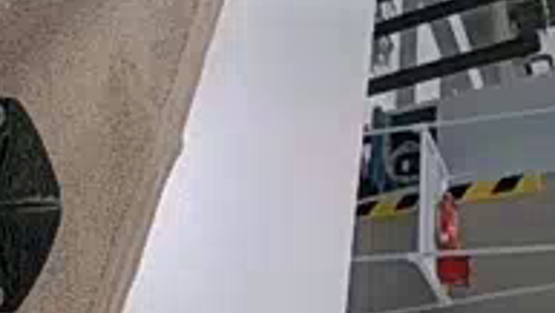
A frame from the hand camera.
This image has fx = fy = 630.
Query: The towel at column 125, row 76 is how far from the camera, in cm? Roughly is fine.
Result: 26cm
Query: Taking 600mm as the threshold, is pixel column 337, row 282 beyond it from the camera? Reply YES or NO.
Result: NO
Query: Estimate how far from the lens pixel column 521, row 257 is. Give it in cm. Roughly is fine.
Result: 208cm
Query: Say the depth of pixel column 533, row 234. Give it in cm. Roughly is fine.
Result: 215cm
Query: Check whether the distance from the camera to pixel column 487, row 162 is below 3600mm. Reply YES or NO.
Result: YES
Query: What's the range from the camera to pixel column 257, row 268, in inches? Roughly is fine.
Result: 14in
